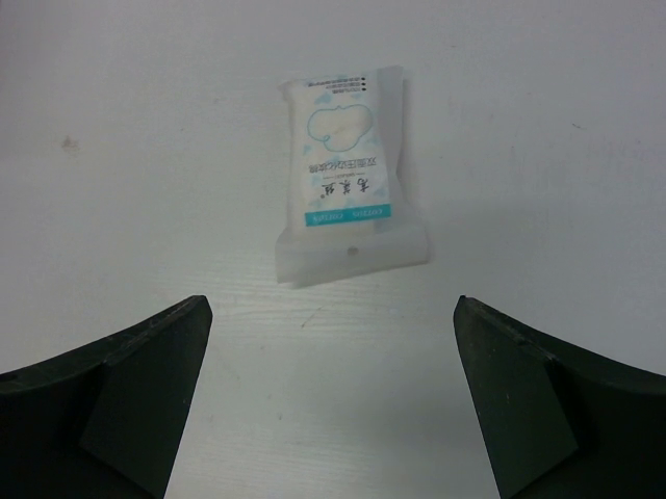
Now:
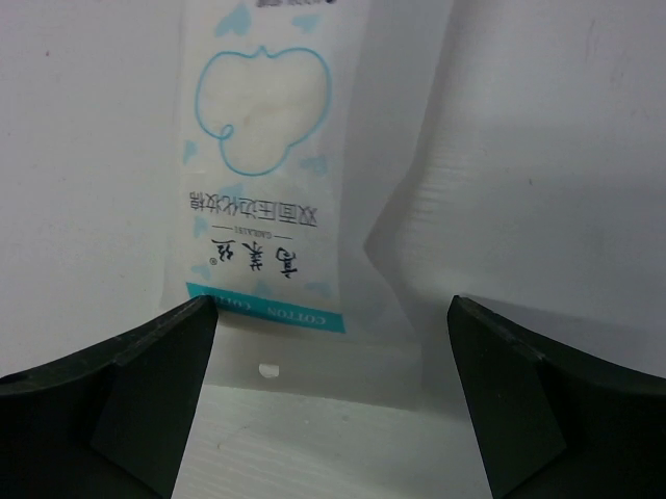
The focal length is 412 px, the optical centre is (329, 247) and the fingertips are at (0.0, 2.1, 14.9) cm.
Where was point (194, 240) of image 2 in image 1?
[311, 188]
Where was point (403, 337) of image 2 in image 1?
[415, 220]
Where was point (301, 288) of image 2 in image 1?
[370, 195]
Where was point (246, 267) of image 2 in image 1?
[341, 194]
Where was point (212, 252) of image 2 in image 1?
[322, 191]
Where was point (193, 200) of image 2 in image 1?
[311, 168]
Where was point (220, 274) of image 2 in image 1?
[326, 202]
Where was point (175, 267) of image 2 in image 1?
[297, 207]
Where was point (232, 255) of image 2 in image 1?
[333, 190]
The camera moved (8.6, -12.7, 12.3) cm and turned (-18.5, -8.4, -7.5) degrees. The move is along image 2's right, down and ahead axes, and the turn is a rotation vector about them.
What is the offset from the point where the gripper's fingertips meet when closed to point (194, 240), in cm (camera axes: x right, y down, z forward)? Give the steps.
Match in image 1: (311, 188)
Lens distortion: small
Corrected for the turn = (311, 188) rotated by (18.5, 8.4, 7.5) degrees = (392, 42)
Parallax in x = 392 - 194 = 198 px
Pixels from centre = 392 - 329 = 63 px
Depth = (focal length × move right - pixels from centre × move ahead) / parallax = (412 × 8.6 - 63 × 12.3) / 198 = (3543.2 - 774.9) / 198 = 2768.3 / 198 = 14.0 cm
Right of the camera = (x - centre x) × depth / focal length = (194 - 329) × 14.0 / 412 = -4.6 cm
Down from the camera = (y - centre y) × depth / focal length = (240 - 247) × 14.0 / 412 = -0.2 cm
Offset = (right, down, depth) - fingertips = (-4.6, -0.2, 14.0) - (0.0, 2.1, 14.9) = (-4.6, -2.3, -0.9) cm
Between the fingers? no
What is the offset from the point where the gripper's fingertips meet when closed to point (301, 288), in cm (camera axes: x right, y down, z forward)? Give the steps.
Match in image 1: (370, 195)
Lens distortion: small
Corrected for the turn = (370, 195) rotated by (18.5, 8.4, 7.5) degrees = (457, 56)
Parallax in y = 56 - 288 = -232 px
Pixels from centre = 56 - 247 = -191 px
Depth = (focal length × move down - pixels from centre × move ahead) / parallax = (412 × (-12.7) - (-191) × 12.3) / (-232) = (-5232.4 - (-2349.3)) / (-232) = -2883.1 / (-232) = 12.4 cm
Right of the camera = (x - centre x) × depth / focal length = (301 - 329) × 12.4 / 412 = -0.8 cm
Down from the camera = (y - centre y) × depth / focal length = (288 - 247) × 12.4 / 412 = 1.2 cm
Offset = (right, down, depth) - fingertips = (-0.8, 1.2, 12.4) - (0.0, 2.1, 14.9) = (-0.8, -0.9, -2.5) cm
Between the fingers? no
